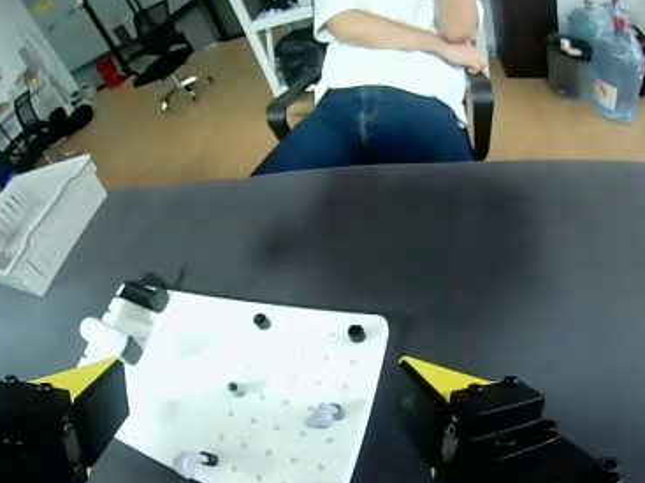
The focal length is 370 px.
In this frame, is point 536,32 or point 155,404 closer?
point 155,404

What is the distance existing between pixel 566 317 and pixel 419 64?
765mm

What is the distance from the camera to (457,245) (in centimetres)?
30.6

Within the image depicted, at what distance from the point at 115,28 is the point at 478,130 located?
445.8 centimetres

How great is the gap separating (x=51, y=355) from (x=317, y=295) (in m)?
0.34

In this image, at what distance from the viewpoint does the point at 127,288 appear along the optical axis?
0.34 metres

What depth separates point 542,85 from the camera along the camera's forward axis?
1614 millimetres

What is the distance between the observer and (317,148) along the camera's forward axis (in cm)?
85.0

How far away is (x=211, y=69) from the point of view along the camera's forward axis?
3.11 m

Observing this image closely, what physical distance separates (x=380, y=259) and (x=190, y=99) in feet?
9.66

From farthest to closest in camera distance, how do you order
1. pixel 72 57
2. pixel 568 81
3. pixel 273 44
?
pixel 72 57, pixel 273 44, pixel 568 81

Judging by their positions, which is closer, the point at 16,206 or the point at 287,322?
the point at 287,322

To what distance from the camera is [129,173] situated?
2292mm

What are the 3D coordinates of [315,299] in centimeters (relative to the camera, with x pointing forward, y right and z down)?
(31.3, -0.6, 4.9)

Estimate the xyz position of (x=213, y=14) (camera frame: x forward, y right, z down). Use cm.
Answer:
(329.9, -108.3, -241.8)

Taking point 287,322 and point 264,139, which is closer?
point 287,322

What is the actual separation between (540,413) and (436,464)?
30mm

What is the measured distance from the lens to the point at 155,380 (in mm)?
289

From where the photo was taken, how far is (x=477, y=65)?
79.8cm

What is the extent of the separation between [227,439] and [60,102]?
5249 millimetres

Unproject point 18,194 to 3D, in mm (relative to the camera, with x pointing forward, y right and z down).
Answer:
(623, -673, -106)

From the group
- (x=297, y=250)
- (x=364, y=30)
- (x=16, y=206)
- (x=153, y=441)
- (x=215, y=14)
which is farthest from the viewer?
(x=215, y=14)

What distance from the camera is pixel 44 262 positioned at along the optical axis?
1.423 feet
